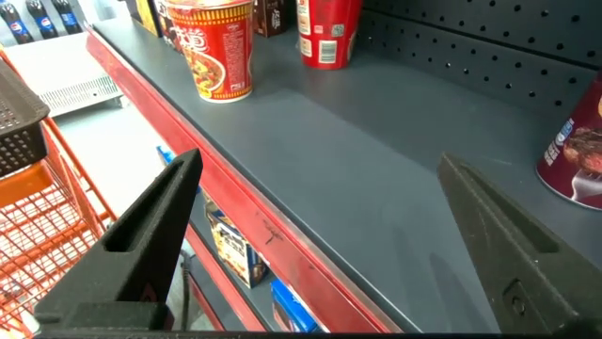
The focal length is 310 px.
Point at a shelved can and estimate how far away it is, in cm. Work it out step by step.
Pixel: (326, 17)
Edge pixels: (299, 34), (356, 34)
Size in the image = 356 - 299 = 57 px
Physical size ≈ 7.8 cm
Distance from the camera = focal length · physical size / size in the image = 310 · 7.8 / 57 = 42.4 cm
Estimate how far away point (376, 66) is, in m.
0.444
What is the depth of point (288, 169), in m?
0.289
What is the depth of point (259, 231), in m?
0.272
